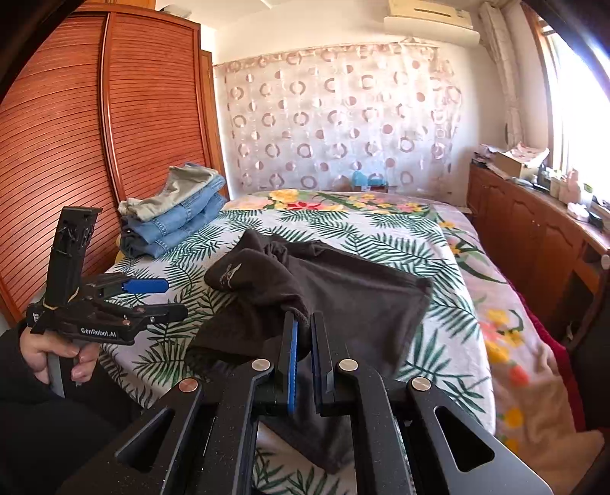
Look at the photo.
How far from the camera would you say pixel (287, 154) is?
Looking through the camera, pixel (287, 154) is about 2.11 m away.
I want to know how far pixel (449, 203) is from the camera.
The depth at pixel (449, 203) is 1.88 m.
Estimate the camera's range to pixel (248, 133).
The depth of pixel (248, 133) is 2.08 m.
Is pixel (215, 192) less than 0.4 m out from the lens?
no
